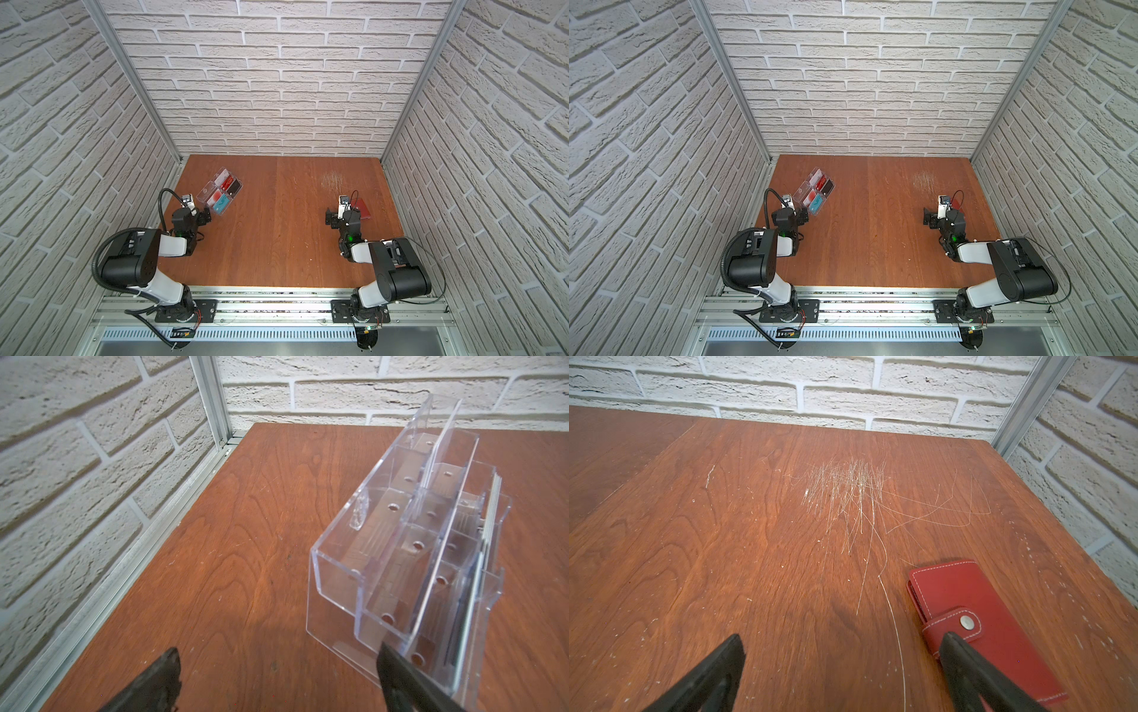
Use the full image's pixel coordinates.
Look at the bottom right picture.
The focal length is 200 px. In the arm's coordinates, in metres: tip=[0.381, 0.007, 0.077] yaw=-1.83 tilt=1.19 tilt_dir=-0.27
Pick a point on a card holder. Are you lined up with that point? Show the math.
Card holder: at (978, 602)
Where the gripper would land if lowered straight down: (835, 672)
Error right in the image ≈ 0.121 m
Error up in the image ≈ 0.043 m
Image right, in the arm's axes = (cos(yaw), sin(yaw)) = (cos(-1.83), sin(-1.83)) = (-0.256, -0.967)
Image up, in the arm's axes = (-sin(yaw), cos(yaw)) = (0.967, -0.256)
Move = error right * image right + error up * image up = 0.121 * (-0.256, -0.967) + 0.043 * (0.967, -0.256) = (0.011, -0.128) m
New position = tip + move = (0.381, 0.007) + (0.011, -0.128) = (0.392, -0.121) m
Distance to move = sqrt(0.011^2 + (-0.128)^2) = 0.128 m
Lined up (within 0.02 m)? 0.128 >= 0.02, so no
